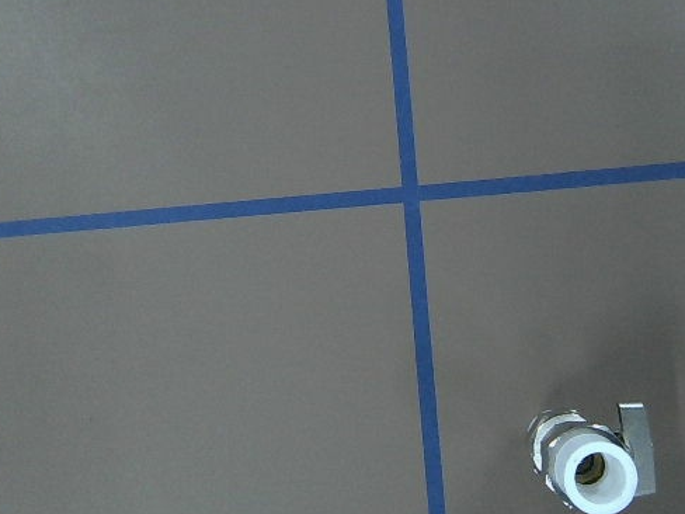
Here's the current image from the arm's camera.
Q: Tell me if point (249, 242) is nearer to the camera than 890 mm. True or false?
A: true
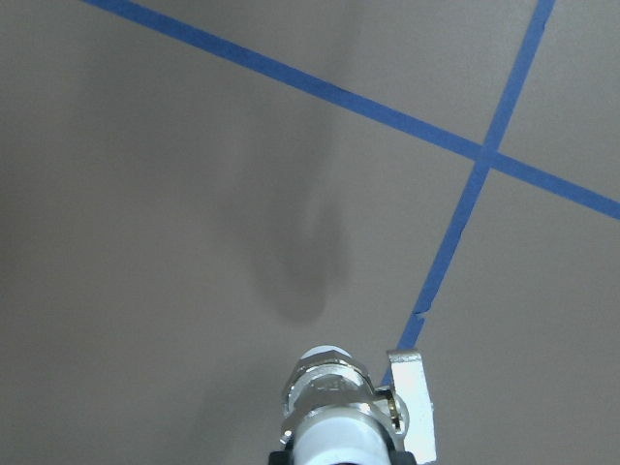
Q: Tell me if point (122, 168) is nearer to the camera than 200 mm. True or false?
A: false
